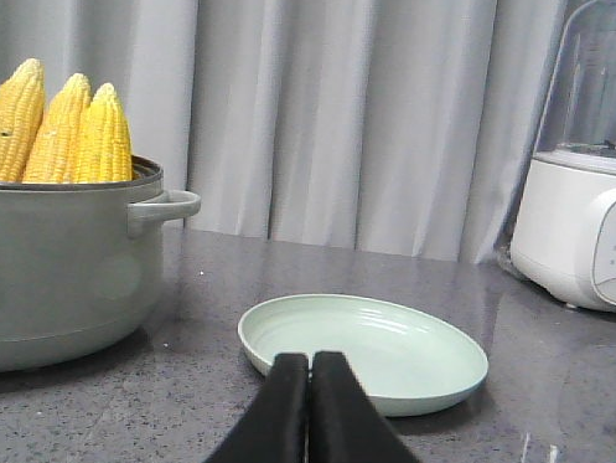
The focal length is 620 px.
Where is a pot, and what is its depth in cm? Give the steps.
Pixel: (37, 274)
Opposite edges: (48, 185), (65, 359)
Apparent span = √((65 - 48)² + (359 - 185)²) = 175 px
Actual span ≈ 11.9 cm
Distance = focal length · actual span / apparent span = 620 · 11.9 / 175 = 42.2 cm
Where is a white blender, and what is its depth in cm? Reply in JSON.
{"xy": [611, 232], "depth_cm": 68.1}
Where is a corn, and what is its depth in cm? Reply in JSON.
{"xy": [8, 129], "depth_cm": 52.2}
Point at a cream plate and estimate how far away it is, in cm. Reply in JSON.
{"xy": [418, 365], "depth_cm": 50.1}
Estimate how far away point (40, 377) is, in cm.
42.6
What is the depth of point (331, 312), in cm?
57.1
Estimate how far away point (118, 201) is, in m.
0.42
